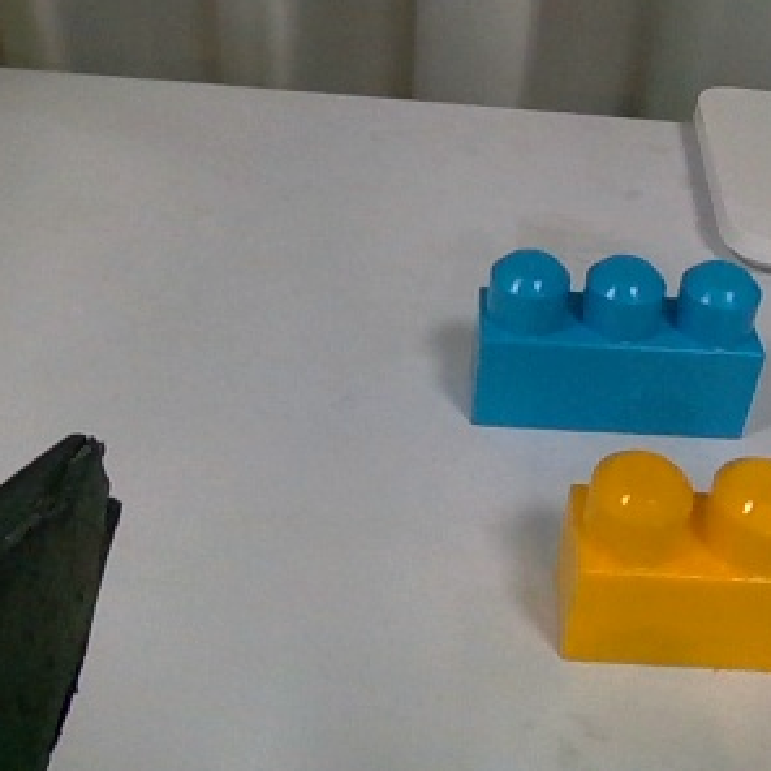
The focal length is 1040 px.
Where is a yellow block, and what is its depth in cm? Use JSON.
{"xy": [683, 579], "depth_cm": 27.5}
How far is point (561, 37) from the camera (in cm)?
65.9
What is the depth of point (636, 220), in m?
0.52
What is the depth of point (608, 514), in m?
0.27
